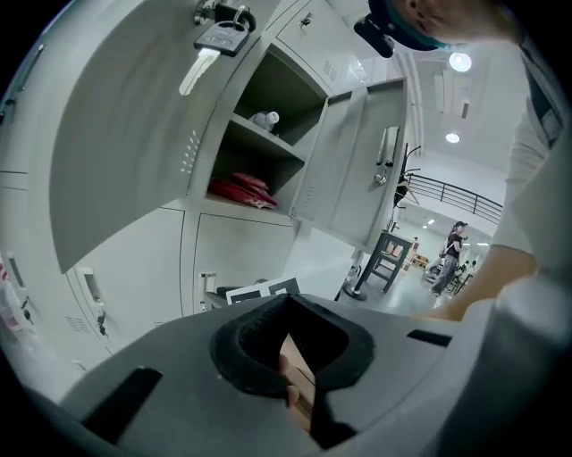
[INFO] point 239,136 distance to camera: 13.8 inches
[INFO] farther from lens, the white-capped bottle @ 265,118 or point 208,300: the white-capped bottle @ 265,118
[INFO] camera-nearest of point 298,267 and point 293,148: point 293,148
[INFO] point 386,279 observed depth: 60.0 inches
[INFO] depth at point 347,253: 27.7 inches
